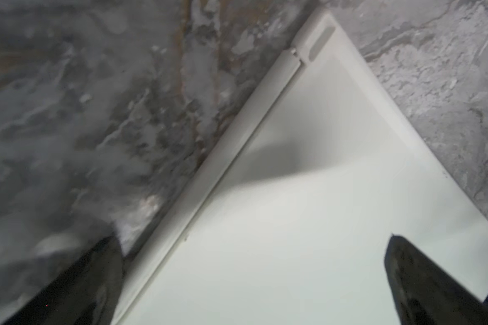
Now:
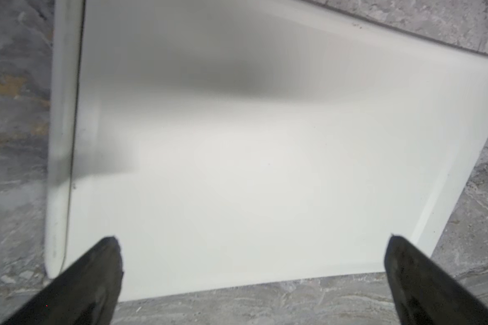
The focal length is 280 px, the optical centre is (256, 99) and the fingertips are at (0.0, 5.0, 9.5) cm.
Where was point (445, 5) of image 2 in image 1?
[443, 130]
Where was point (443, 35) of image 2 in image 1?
[445, 155]
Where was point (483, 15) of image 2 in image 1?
[479, 125]
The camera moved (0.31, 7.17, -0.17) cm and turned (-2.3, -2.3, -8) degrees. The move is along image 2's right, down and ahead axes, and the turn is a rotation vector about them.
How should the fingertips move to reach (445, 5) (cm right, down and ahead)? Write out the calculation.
In image 1: (443, 130)
Lens distortion: small
Corrected for the turn = (443, 130) rotated by (2.3, 2.3, 8) degrees = (453, 146)
Shift in y = 146 - 5 = 141 px
Pixels from centre = 146 - 99 = 47 px
Depth = (focal length · move down - pixels from centre · move ahead) / shift = (280 · 7.17 - 47 · (-0.17)) / 141 = (2007.6 - (-7.99)) / 141 = 2015.59 / 141 = 14.3 cm
Right of the camera ≈ 9.7 cm
Down from the camera ≈ -4.5 cm
Offset = (right, down, depth) - fingertips = (9.7, -4.5, 14.3) - (0.0, 5.0, 9.5) = (9.7, -9.5, 4.8) cm
Between the fingers? no
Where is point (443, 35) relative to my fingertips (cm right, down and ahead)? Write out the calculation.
In image 1: (445, 155)
Lens distortion: small
Corrected for the turn = (445, 155) rotated by (2.3, 2.3, 8) degrees = (451, 172)
Shift in y = 172 - 35 = 137 px
Pixels from centre = 172 - 99 = 73 px
Depth = (focal length · move down - pixels from centre · move ahead) / shift = (280 · 7.17 - 73 · (-0.17)) / 137 = (2007.6 - (-12.41)) / 137 = 2020.01 / 137 = 14.7 cm
Right of the camera ≈ 9.9 cm
Down from the camera ≈ -3.2 cm
Offset = (right, down, depth) - fingertips = (9.9, -3.2, 14.7) - (0.0, 5.0, 9.5) = (9.9, -8.2, 5.2) cm
Between the fingers? no
